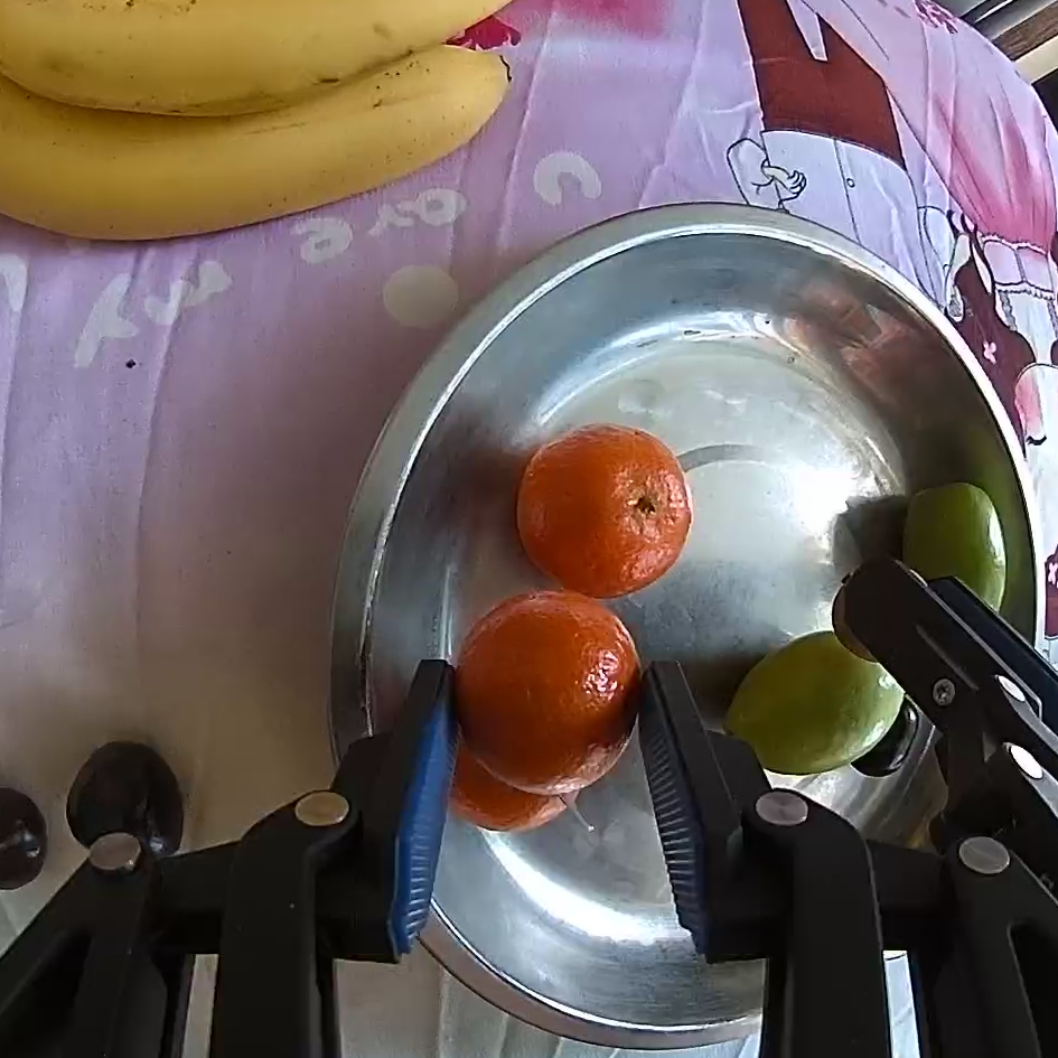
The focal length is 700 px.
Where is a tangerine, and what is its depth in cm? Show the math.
Location: (548, 685)
Edges: (522, 791), (565, 591)
Apparent size = √((565 − 522)² + (791 − 591)²) = 205 px
Real size ≈ 3.8 cm
Distance from the camera = focal length × real size / apparent size = 700 × 3.8 / 205 = 13.0 cm
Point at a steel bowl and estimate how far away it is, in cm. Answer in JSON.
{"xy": [422, 453], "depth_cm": 18.9}
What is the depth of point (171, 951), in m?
0.062
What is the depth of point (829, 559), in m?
0.273
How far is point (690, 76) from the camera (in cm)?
27.8
